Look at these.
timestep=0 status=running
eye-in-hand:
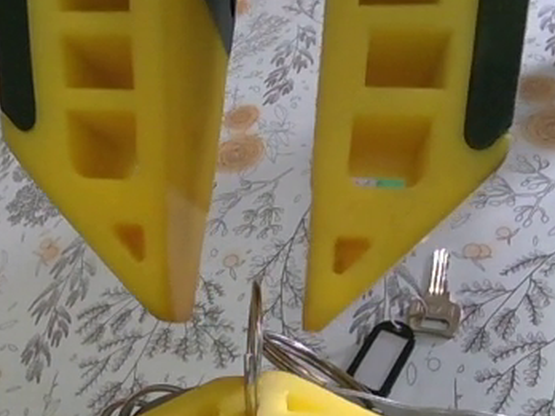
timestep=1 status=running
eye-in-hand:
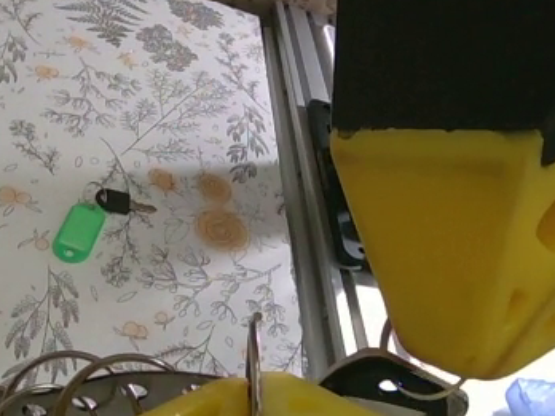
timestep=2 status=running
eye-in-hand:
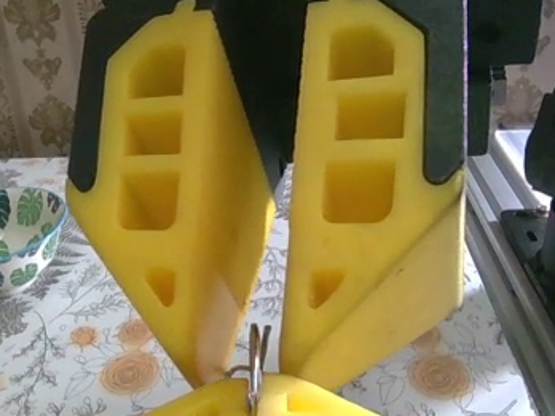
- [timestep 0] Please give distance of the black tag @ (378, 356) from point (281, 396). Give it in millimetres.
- Roughly 225 mm.
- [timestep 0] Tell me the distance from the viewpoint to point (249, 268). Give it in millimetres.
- Around 357 mm.
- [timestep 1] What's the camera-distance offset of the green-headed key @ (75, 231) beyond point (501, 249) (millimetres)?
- Estimated 283 mm.
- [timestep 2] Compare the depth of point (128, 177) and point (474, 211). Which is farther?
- Point (474, 211) sits farther back.
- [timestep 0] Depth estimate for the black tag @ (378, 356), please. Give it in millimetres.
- The depth is 299 mm.
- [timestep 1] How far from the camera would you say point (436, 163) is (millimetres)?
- Around 85 mm.
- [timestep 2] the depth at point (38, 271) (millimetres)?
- 490 mm.
